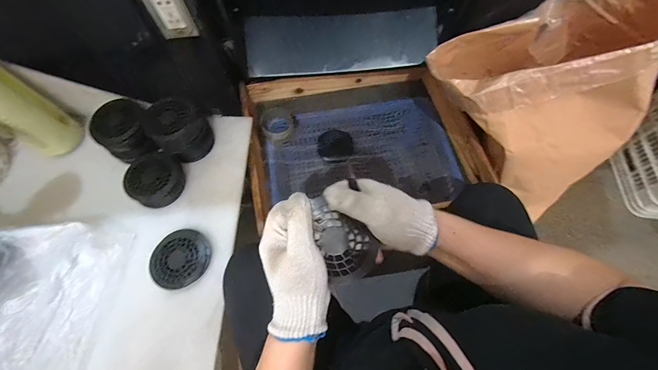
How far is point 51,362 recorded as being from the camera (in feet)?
1.391

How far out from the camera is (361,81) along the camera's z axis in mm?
844

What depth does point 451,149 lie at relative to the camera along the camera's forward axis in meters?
0.792

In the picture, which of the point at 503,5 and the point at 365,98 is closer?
the point at 503,5

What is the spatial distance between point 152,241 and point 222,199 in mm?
143

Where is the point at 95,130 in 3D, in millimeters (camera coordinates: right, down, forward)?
(-432, -100, 537)

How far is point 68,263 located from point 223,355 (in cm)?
29.9

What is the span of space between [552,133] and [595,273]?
37.2 cm

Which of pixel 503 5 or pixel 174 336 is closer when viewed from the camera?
pixel 174 336

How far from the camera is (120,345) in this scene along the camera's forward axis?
45.7 centimetres

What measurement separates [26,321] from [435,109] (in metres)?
0.954

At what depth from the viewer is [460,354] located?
241 millimetres

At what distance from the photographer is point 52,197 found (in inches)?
22.79

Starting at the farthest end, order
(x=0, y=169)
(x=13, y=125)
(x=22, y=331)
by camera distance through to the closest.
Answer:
1. (x=0, y=169)
2. (x=13, y=125)
3. (x=22, y=331)

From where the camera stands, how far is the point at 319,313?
0.304 metres

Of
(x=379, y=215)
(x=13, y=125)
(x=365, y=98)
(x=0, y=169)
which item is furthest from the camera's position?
(x=365, y=98)

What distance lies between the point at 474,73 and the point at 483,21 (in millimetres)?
119

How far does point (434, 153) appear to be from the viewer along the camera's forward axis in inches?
31.76

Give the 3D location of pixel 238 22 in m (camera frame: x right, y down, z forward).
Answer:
(-0.217, -0.389, 0.699)

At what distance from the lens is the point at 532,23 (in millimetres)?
613

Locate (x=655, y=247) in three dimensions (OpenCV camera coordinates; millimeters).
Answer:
(997, 192, 919)

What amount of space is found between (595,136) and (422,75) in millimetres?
410
